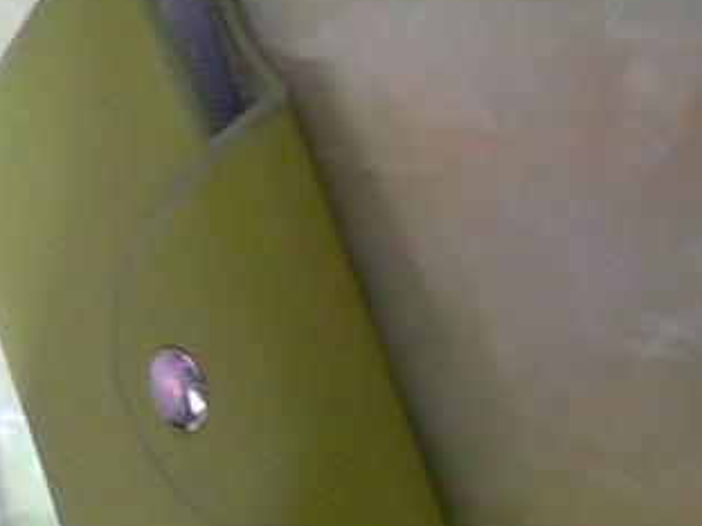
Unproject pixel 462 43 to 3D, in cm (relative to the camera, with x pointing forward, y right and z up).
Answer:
(8.4, 1.0, 2.0)

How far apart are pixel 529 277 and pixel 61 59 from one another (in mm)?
67

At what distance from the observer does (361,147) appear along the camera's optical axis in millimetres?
96

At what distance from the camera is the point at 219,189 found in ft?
0.307

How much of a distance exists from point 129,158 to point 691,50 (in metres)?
0.064

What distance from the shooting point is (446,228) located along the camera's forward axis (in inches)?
3.51

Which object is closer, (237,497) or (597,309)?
(597,309)

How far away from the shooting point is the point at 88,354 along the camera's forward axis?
0.123 m

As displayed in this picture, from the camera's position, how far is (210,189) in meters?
0.094

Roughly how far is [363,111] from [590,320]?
0.109 ft

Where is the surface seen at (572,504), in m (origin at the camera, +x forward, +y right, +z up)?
(0.084, 0.021, -0.023)

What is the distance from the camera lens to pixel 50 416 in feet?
0.455

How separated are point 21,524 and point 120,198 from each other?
138 millimetres

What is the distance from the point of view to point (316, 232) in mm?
95

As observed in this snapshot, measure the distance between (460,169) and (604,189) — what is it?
0.016m

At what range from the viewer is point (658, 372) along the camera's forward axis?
7.5 cm

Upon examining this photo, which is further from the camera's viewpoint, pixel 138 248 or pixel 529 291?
pixel 138 248

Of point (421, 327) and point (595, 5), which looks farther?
point (421, 327)

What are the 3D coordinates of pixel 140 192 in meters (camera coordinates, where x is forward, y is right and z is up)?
(0.105, -0.025, 0.009)

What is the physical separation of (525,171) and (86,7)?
0.058 metres

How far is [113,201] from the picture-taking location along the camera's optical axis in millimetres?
110
